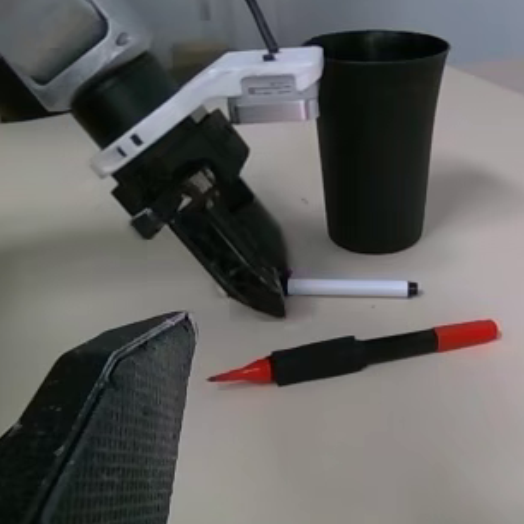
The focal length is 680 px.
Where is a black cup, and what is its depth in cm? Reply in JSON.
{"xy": [384, 161], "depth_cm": 38.2}
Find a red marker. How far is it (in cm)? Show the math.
Location: (345, 355)
Endpoints: (224, 381), (493, 323)
Span in pixels = sqrt((493 - 224)^2 + (381 - 323)^2) = 275 px
Physical span ≈ 13.1 cm
Distance = focal length * physical span / span in pixels = 680 * 13.1 / 275 = 32.4 cm
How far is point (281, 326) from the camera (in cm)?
35.1
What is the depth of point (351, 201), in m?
0.395
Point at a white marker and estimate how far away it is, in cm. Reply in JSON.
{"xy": [300, 286], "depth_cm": 37.3}
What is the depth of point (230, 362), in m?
0.325
